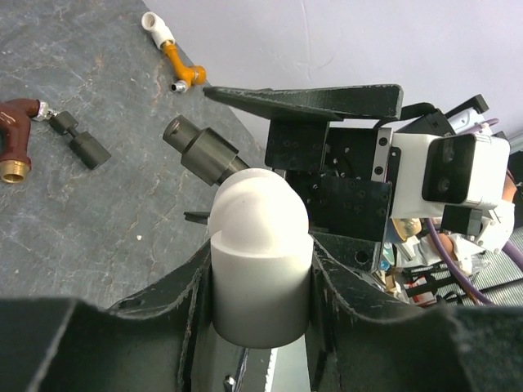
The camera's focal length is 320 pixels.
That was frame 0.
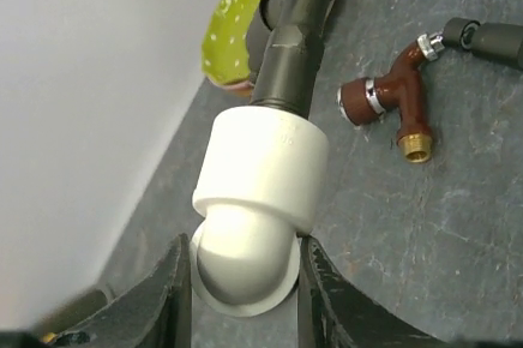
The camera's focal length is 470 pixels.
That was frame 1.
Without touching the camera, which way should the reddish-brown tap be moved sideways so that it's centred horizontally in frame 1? Left
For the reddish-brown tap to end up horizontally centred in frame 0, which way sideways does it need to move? Right
